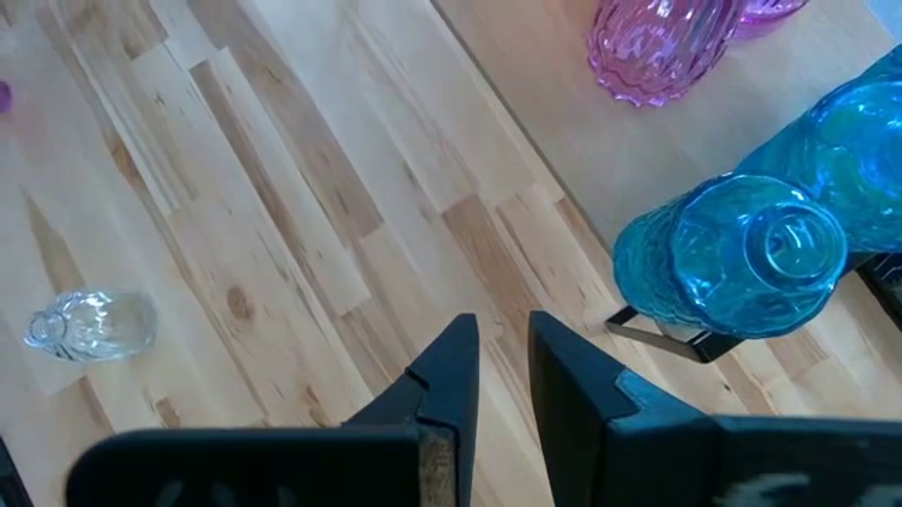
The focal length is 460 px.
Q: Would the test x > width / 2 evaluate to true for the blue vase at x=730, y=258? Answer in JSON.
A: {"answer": "yes"}
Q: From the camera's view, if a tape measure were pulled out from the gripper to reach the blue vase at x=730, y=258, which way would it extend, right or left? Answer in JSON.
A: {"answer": "right"}
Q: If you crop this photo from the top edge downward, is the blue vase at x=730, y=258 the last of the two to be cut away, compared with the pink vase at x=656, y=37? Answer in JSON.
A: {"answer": "yes"}
